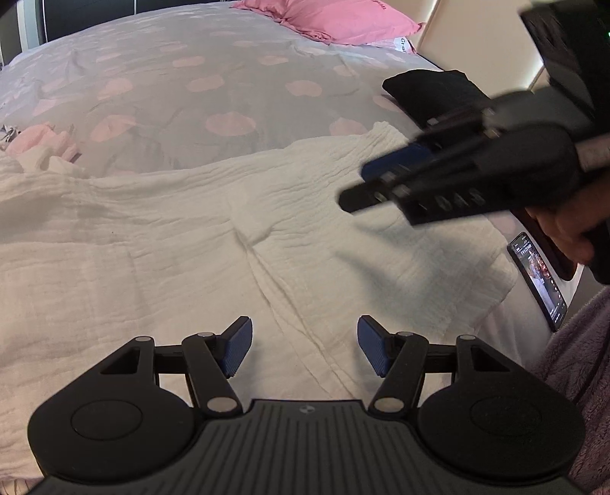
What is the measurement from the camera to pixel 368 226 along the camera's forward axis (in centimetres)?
27.4

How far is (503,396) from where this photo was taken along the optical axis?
2.04 inches

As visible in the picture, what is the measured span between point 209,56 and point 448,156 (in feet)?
1.986

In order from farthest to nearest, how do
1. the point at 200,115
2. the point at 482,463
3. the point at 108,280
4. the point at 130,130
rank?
the point at 200,115 > the point at 130,130 > the point at 108,280 > the point at 482,463

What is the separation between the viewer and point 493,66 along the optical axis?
64.5 centimetres

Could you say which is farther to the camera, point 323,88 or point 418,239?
point 323,88

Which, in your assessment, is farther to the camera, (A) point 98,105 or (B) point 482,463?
(A) point 98,105

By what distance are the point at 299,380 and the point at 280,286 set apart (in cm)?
7.1

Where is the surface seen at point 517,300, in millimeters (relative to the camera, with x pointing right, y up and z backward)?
(281, -61, -299)

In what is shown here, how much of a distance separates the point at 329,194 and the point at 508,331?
0.884ft

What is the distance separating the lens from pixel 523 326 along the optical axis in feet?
0.919

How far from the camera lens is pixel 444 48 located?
76.7 centimetres

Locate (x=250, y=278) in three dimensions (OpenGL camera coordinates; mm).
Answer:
(-46, -19, -230)

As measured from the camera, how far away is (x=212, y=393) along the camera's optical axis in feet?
0.215

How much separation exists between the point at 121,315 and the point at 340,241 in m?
0.194

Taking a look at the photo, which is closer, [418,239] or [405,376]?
[405,376]

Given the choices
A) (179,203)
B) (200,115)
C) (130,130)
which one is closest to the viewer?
(179,203)

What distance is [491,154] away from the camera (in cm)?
8.2

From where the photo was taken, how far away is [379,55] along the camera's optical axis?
70.2 centimetres

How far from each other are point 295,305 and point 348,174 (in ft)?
0.578

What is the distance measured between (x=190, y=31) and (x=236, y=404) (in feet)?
3.114

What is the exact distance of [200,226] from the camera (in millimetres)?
240

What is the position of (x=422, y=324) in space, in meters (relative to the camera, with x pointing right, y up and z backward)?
(0.100, -0.060, -0.228)
